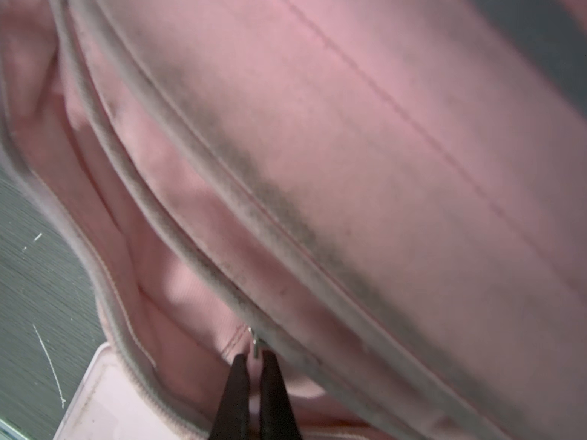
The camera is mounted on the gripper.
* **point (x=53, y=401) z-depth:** 0.190 m
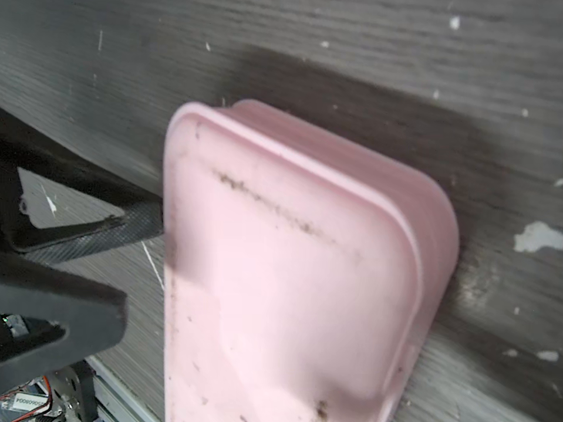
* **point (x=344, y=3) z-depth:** 0.104 m
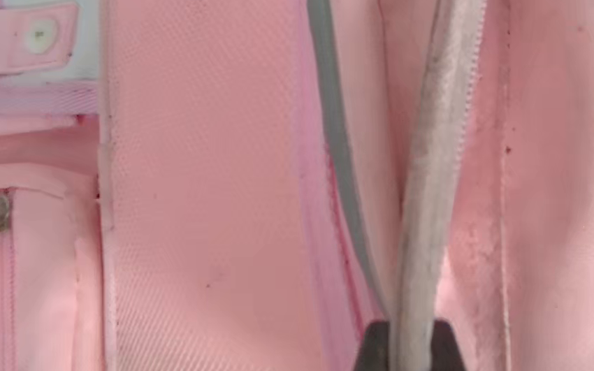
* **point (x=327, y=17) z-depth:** 0.117 m
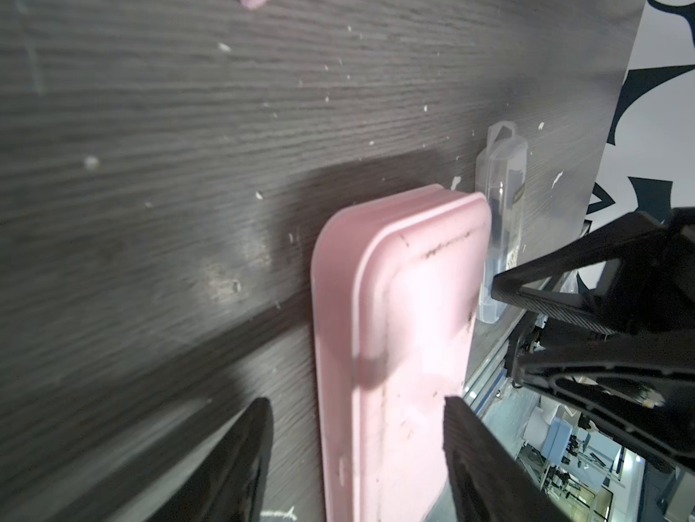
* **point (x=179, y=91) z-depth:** 0.063 m
